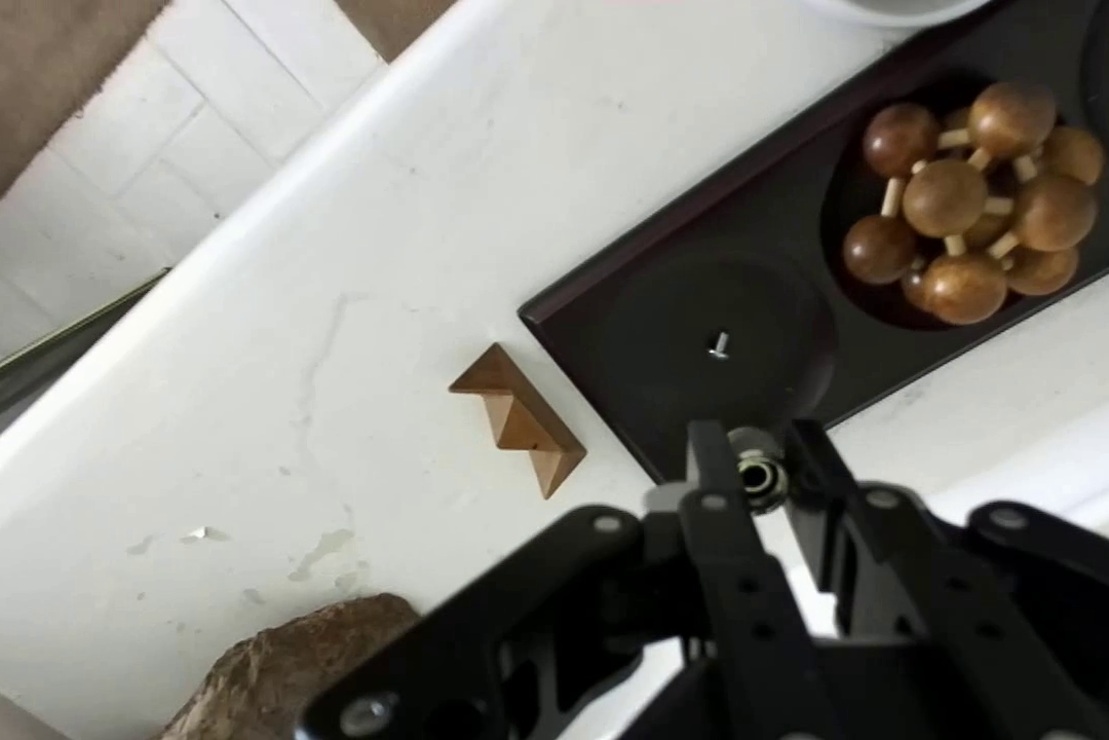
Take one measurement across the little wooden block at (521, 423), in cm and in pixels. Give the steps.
Physical span ≈ 6.1 cm
Opposite edges: (472, 364), (566, 477)
Span in pixels = √((566 - 472)² + (477 - 364)²) = 147 px
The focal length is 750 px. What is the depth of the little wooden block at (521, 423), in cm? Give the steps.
Distance = focal length · physical span / span in pixels = 750 · 6.1 / 147 = 31.1 cm
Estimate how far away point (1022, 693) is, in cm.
7.6
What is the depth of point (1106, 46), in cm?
24.5
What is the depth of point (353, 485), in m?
0.337
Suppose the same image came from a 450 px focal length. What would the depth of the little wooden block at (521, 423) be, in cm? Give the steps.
Distance = focal length · physical span / span in pixels = 450 · 6.1 / 147 = 18.7 cm
